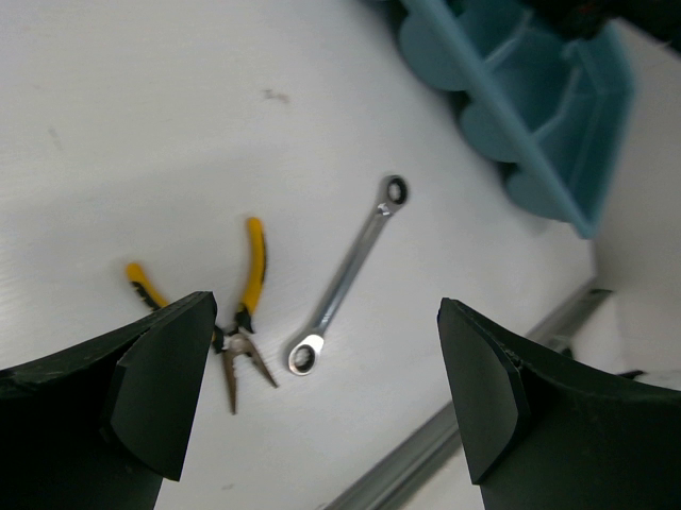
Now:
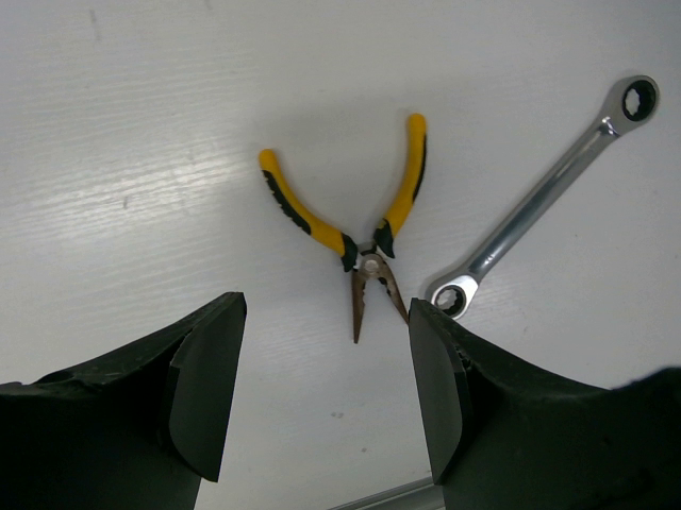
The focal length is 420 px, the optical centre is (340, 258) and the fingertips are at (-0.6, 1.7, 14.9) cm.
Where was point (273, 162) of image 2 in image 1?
[140, 272]
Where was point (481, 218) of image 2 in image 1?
[313, 288]
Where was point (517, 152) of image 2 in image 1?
[328, 235]
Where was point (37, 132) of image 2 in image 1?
out of view
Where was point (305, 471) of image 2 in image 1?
out of view
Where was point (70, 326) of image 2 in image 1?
out of view
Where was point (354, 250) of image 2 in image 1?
[221, 334]
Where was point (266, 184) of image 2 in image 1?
[135, 292]
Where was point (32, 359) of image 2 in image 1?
out of view
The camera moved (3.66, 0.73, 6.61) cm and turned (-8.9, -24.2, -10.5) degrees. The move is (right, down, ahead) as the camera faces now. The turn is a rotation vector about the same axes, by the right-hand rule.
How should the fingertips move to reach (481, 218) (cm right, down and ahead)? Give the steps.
In image 1: (313, 288)
Lens distortion: small
Corrected for the turn = (313, 288) rotated by (8.9, 24.2, 10.5) degrees = (497, 233)
Disparity in x = 497 - 481 = 16 px
Pixels from centre = 497 - 340 = 157 px
Depth = (focal length * move right - pixels from centre * move ahead) / disparity = (420 * 3.66 - 157 * 6.61) / 16 = (1537.2 - 1037.77) / 16 = 499.43 / 16 = 31.2 cm
Right of the camera = (x - centre x) * depth / focal length = (481 - 340) * 31.2 / 420 = 10.5 cm
Down from the camera = (y - centre y) * depth / focal length = (218 - 258) * 31.2 / 420 = -3.0 cm
Offset = (right, down, depth) - fingertips = (10.5, -3.0, 31.2) - (-0.6, 1.7, 14.9) = (11.1, -4.7, 16.3) cm
Between the fingers? no
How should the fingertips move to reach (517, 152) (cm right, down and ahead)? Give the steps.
In image 1: (328, 235)
Lens distortion: small
Corrected for the turn = (328, 235) rotated by (8.9, 24.2, 10.5) degrees = (527, 179)
Disparity in y = 179 - 152 = 27 px
Pixels from centre = 179 - 258 = -79 px
Depth = (focal length * move down - pixels from centre * move ahead) / disparity = (420 * 0.73 - (-79) * 6.61) / 27 = (306.6 - (-522.19)) / 27 = 828.79 / 27 = 30.7 cm
Right of the camera: about 13.1 cm
Down from the camera: about -7.9 cm
Offset = (right, down, depth) - fingertips = (13.1, -7.9, 30.7) - (-0.6, 1.7, 14.9) = (13.7, -9.6, 15.8) cm
Between the fingers? no
